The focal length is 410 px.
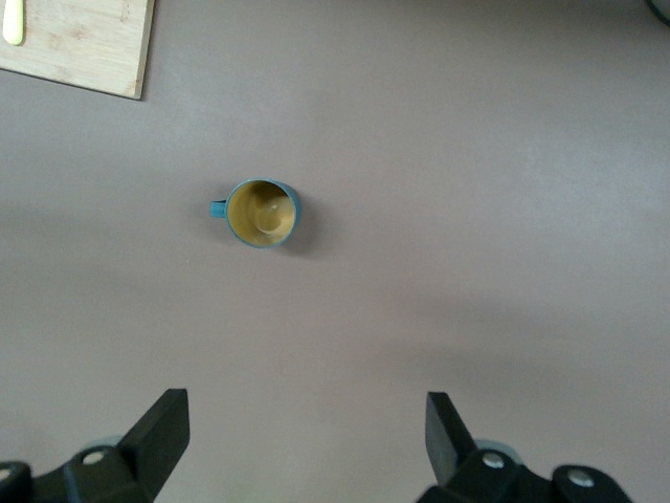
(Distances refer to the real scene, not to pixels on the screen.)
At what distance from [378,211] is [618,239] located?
0.33 meters

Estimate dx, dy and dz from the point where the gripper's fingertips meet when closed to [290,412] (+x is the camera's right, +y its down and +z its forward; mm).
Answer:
(-61, 181, 447)

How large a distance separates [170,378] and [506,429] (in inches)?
20.16

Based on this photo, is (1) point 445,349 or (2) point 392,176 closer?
(2) point 392,176

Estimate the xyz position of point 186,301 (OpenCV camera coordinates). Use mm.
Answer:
(-219, 70, 586)

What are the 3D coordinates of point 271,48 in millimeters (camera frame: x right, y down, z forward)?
(-86, -266, 525)

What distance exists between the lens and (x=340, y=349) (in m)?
0.59

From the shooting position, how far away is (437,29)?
516 mm

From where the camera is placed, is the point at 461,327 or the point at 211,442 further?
the point at 211,442

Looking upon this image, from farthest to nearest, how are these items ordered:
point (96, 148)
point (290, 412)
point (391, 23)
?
point (290, 412) → point (96, 148) → point (391, 23)

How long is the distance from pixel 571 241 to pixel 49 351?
2.544ft

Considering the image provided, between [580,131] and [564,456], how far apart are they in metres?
0.48

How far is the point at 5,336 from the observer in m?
0.60

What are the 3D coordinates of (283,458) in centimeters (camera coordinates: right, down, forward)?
(-8.5, 31.8, 62.4)

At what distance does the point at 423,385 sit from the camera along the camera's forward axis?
1.961 feet

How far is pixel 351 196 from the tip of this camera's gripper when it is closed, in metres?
0.42

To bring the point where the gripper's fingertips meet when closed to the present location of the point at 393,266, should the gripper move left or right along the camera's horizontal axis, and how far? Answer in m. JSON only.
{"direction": "right", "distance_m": 0.088}

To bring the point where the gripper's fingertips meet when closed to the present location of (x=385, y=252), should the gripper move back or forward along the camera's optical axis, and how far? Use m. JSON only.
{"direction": "forward", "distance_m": 0.403}

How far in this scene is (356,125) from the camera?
0.54m

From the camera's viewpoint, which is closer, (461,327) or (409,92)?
(409,92)

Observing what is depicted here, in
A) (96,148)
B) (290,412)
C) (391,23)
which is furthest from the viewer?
(290,412)

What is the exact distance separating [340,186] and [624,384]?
50.6 centimetres

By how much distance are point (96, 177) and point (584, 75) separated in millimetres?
669

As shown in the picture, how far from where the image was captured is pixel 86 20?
0.51 m

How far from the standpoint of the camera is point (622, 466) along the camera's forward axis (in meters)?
0.61

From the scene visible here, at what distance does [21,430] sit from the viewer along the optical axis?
0.63 meters

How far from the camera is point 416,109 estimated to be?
0.53 m
